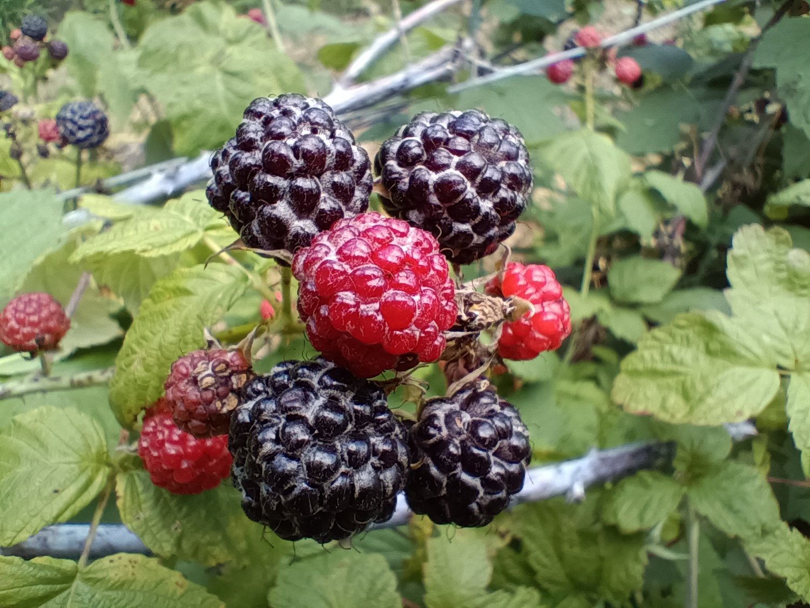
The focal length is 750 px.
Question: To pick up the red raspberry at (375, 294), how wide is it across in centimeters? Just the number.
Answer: 1.2

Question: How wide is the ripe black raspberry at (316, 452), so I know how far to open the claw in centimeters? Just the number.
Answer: 1.4

